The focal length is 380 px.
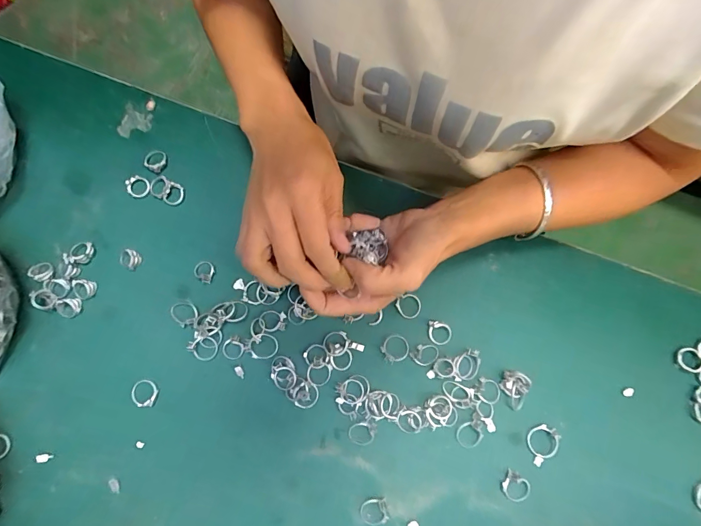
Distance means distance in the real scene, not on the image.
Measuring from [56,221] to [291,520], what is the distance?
33.8 cm

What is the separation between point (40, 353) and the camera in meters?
0.34

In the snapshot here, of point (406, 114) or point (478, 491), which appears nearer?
point (406, 114)

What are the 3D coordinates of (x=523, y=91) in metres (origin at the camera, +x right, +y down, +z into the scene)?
(0.093, -0.092, 0.204)

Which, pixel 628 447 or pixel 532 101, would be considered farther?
pixel 628 447

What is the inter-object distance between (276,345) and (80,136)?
28.5 cm

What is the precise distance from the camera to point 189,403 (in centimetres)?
32.5

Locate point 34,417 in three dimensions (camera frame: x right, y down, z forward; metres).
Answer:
(-0.267, 0.130, 0.322)

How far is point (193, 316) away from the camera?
33.7cm

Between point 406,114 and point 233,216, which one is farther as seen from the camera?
point 233,216

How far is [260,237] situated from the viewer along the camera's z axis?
0.804 feet

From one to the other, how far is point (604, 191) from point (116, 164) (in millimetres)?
431

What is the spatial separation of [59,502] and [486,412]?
1.177 feet

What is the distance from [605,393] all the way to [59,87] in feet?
1.96

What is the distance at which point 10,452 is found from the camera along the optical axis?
1.026ft

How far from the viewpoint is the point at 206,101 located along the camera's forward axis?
1213 millimetres

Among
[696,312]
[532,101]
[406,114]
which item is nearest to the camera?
[532,101]

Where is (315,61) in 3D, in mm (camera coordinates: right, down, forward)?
(-23, -133, 251)

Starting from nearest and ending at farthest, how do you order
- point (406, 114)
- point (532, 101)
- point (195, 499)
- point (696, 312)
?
point (532, 101), point (406, 114), point (195, 499), point (696, 312)

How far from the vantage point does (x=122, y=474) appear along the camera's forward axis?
1.027 feet

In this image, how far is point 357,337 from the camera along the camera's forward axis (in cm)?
33.7

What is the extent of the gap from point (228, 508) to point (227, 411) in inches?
2.95

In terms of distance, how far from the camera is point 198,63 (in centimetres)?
124.1
